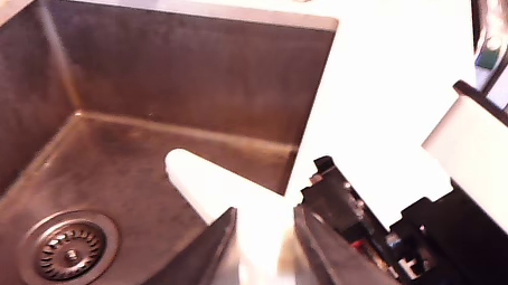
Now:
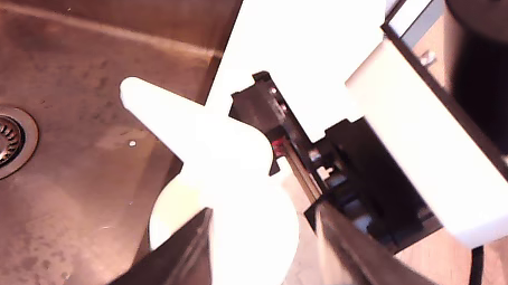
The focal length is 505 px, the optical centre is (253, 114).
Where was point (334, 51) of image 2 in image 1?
[421, 137]
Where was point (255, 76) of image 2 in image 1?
moved
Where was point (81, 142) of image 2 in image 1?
[159, 246]
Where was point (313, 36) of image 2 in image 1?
[397, 122]
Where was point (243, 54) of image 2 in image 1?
[321, 144]
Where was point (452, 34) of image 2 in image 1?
moved
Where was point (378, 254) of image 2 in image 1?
on the gripper
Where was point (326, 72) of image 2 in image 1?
[415, 159]
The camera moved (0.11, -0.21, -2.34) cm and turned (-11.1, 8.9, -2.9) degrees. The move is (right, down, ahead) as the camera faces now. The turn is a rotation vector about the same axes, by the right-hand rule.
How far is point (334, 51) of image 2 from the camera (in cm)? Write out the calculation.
Same point in image 1: (421, 137)
Lens distortion: small
With the camera's turn undone = (421, 137) rotated by (11.1, -8.9, 2.9) degrees = (339, 46)
Shift in x = 339 - 334 = 5 px, too small to triangulate
Depth: about 44.2 cm
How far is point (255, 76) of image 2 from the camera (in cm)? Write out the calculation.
Same point in image 1: it moved, so can't triangulate
Depth: about 27.0 cm
